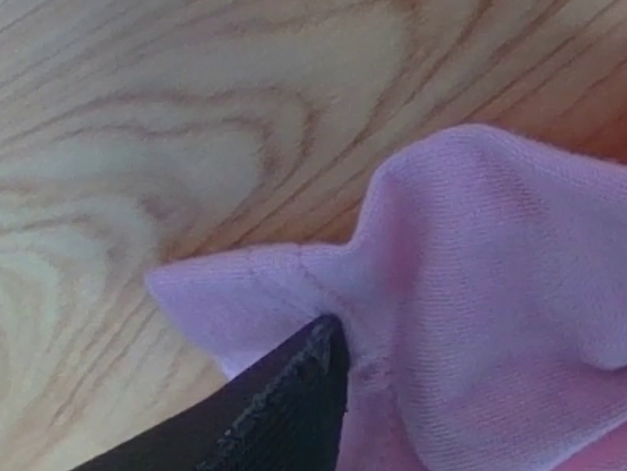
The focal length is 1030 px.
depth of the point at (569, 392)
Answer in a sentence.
It's 14.0 centimetres away.
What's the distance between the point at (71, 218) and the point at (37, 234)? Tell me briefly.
Looks like 0.6 centimetres.
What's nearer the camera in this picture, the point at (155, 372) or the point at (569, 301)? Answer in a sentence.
The point at (569, 301) is nearer the lens.
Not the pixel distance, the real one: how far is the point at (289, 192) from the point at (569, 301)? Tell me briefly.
About 4.0 centimetres.
